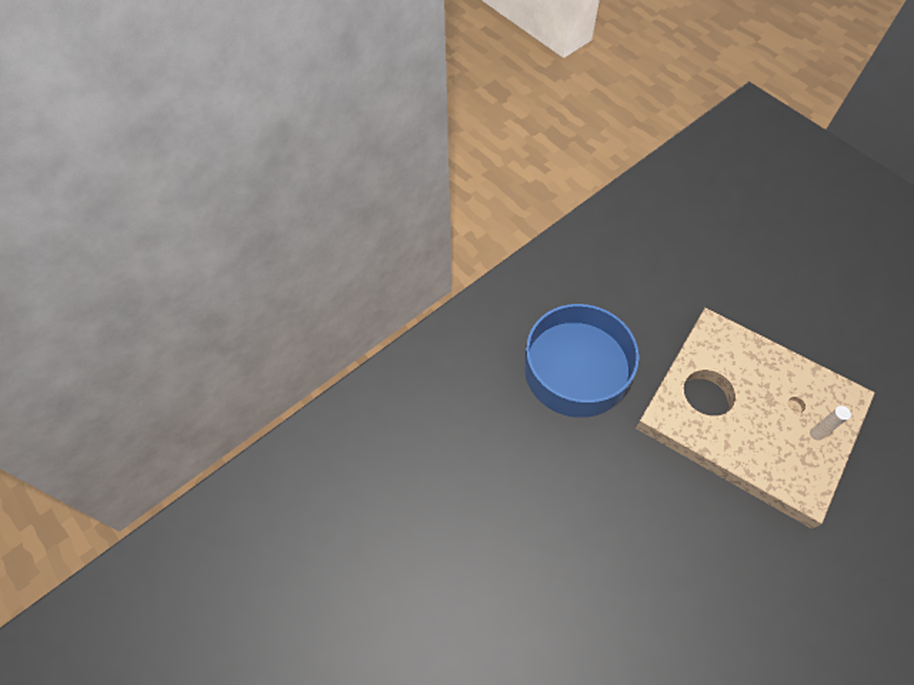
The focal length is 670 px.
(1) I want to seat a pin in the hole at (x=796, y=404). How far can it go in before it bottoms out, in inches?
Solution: 0.2
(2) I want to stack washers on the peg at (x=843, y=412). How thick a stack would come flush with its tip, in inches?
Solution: 1.1
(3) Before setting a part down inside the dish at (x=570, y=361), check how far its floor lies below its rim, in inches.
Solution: 0.7
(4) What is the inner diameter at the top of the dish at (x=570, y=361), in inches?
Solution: 2.2
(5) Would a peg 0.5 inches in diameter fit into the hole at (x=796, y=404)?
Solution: Nope
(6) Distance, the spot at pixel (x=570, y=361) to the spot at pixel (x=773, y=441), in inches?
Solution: 4.2
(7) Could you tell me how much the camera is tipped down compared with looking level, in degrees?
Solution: 61
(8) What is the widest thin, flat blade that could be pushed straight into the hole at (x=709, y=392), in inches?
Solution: 1.0
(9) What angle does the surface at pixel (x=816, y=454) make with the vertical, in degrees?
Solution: 90
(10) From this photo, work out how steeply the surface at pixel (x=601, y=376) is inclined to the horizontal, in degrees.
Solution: 0
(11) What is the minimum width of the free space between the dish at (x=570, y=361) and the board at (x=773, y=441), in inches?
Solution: 0.5
